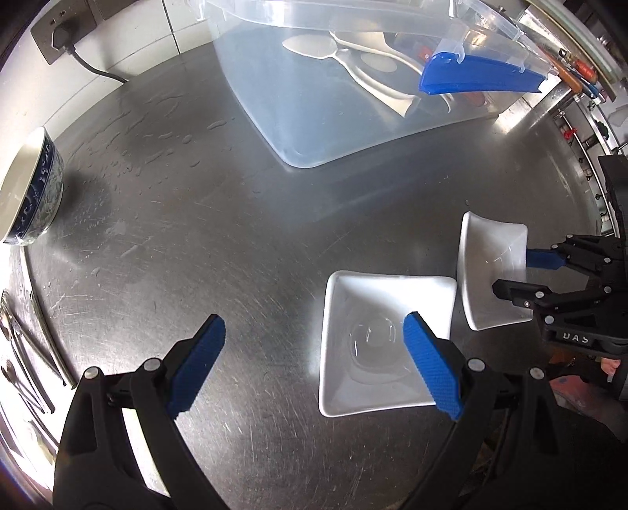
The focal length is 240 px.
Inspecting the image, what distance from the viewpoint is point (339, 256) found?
8.07 inches

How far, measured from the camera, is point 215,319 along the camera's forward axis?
109 mm

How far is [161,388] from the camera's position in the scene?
0.200 feet

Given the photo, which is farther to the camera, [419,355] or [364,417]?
[364,417]

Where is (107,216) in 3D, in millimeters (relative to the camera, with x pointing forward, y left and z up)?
(189, 223, 41)

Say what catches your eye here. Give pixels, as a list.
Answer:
- blue-patterned bowl [31, 188]
- clear plastic bin [314, 130]
- blue latch [478, 77]

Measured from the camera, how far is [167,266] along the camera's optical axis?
18.8cm

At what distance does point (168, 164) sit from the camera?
0.208 metres

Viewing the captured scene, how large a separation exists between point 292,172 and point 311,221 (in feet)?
0.168

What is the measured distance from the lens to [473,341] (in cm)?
18.5

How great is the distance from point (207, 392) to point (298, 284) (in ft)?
0.408

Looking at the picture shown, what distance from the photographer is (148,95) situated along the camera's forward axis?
0.228 meters

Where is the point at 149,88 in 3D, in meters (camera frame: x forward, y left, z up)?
(0.232, 0.244, 0.247)

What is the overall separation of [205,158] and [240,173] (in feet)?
0.144

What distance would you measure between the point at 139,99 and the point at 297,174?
0.279m

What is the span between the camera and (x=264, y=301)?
0.629 feet

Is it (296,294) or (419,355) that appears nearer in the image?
(419,355)
